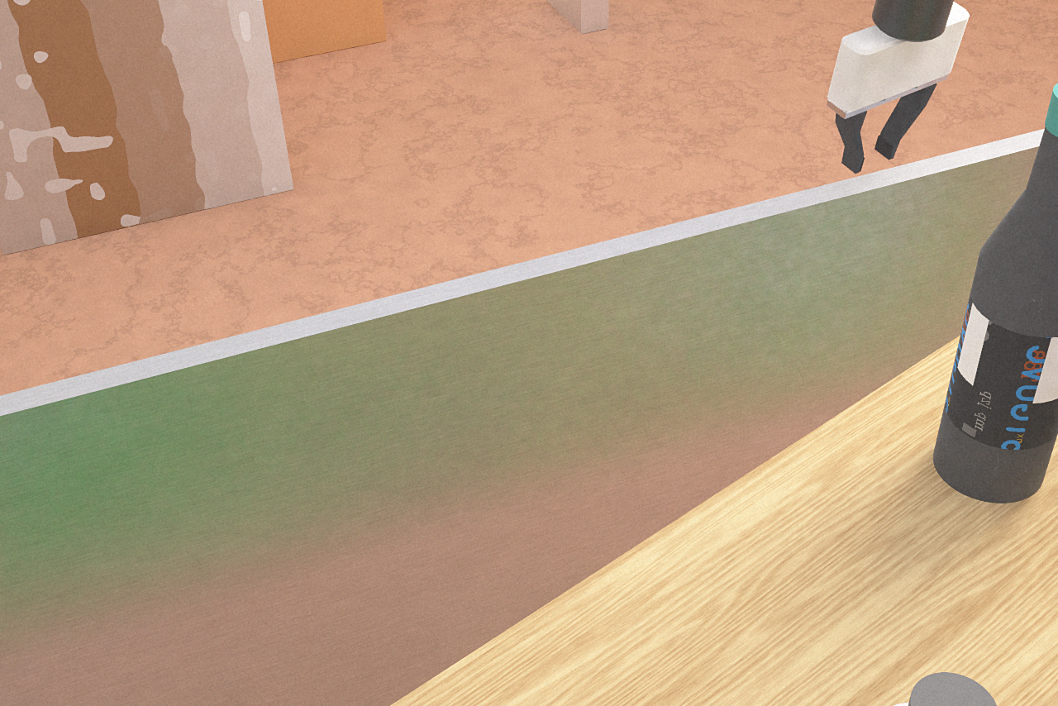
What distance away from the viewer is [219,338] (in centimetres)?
244.7

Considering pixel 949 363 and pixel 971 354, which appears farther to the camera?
pixel 949 363

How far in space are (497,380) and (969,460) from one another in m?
0.35

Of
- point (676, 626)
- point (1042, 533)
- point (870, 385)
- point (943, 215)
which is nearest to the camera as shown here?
point (676, 626)

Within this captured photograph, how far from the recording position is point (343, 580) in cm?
97.7

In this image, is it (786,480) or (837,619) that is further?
(786,480)

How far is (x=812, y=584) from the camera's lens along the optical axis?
25.98 inches

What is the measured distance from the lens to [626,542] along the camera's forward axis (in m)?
1.08

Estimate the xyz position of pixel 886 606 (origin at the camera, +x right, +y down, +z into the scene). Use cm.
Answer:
(18.0, 12.8, 64.8)

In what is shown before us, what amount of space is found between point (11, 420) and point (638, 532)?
1.692ft

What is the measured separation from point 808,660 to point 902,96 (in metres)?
0.54

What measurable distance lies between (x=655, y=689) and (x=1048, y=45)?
3133 millimetres

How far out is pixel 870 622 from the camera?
2.099 feet

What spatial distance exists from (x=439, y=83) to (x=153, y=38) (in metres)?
0.87

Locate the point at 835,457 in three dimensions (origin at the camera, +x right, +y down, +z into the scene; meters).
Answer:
(0.174, 0.060, 0.732)

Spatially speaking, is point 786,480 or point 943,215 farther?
point 943,215

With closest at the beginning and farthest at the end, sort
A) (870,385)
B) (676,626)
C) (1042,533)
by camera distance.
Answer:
(676,626) < (1042,533) < (870,385)

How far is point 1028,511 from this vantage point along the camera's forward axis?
696 millimetres

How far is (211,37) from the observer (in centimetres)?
258.3

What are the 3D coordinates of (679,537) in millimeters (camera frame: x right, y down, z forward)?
(81, 99, 688)

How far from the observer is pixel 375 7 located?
336.7 cm

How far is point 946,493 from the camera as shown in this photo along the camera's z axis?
0.71 meters

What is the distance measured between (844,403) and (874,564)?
429mm
